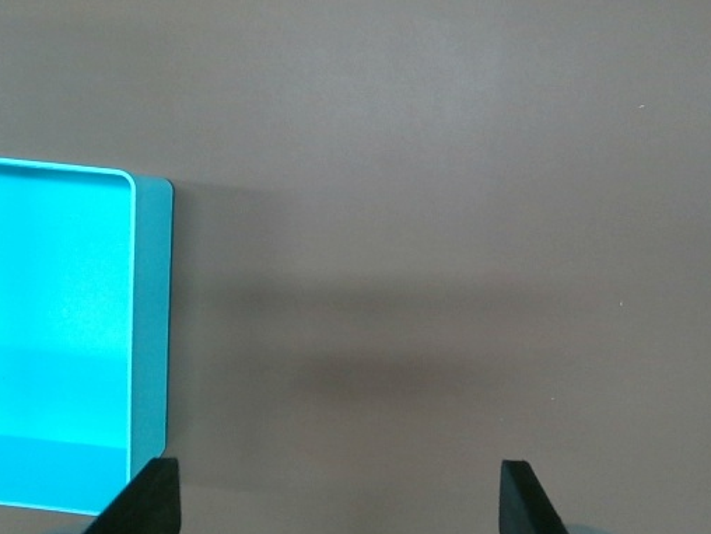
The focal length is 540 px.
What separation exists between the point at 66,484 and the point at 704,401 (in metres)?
0.658

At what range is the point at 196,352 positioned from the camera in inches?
23.01

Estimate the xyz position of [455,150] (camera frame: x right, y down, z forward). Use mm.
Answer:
(98, -114, 527)

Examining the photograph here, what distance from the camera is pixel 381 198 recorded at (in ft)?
1.774

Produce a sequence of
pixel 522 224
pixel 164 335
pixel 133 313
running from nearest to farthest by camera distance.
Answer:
pixel 133 313 → pixel 522 224 → pixel 164 335

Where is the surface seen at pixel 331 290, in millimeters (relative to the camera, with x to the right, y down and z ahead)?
(-25, 24, 561)

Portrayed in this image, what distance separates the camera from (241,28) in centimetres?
52.3

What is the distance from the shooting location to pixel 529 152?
1.712 ft

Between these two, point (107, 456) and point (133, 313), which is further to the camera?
point (107, 456)

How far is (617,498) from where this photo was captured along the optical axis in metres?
0.578

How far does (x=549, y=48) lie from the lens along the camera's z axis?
1.652 feet

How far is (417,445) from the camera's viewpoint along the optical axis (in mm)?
584

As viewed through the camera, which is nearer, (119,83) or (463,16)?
(463,16)

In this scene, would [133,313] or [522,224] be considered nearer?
[133,313]

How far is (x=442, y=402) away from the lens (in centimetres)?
57.4

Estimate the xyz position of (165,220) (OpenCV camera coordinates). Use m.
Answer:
(-0.187, -0.046, 0.541)

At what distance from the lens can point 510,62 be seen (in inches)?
20.03

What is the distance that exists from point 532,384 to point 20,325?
55.1 centimetres

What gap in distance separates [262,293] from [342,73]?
0.768 ft

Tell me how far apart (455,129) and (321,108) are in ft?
0.435

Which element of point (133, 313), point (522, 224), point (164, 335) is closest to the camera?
point (133, 313)

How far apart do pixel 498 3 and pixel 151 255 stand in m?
0.400

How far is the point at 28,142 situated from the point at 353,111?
0.332 meters
